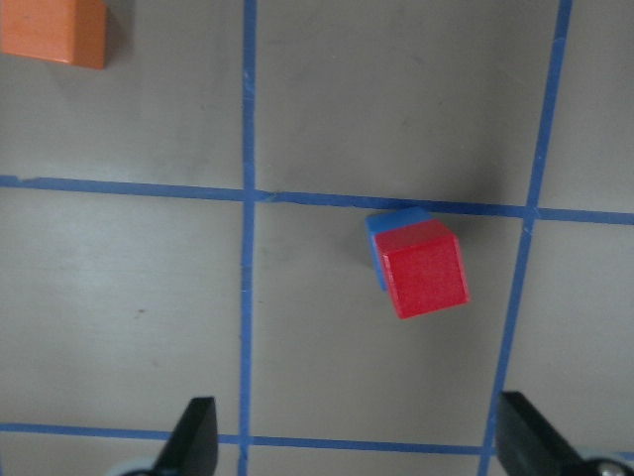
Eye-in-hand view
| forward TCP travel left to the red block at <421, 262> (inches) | 6 |
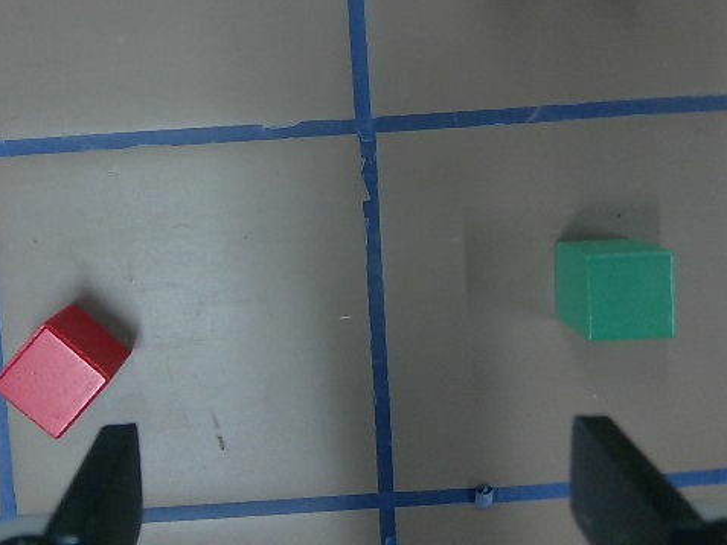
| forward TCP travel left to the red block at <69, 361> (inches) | 9 |
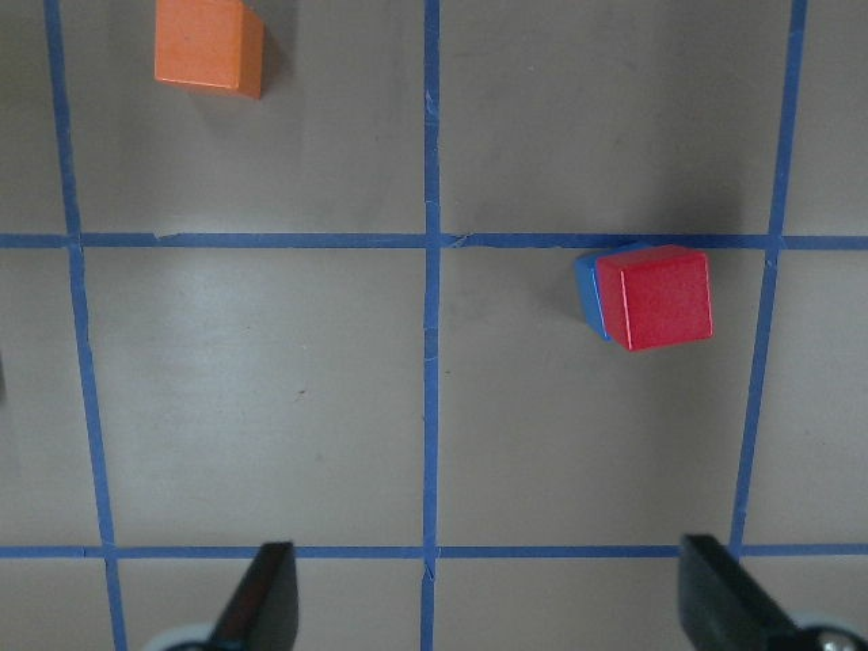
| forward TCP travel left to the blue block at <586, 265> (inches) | 11 |
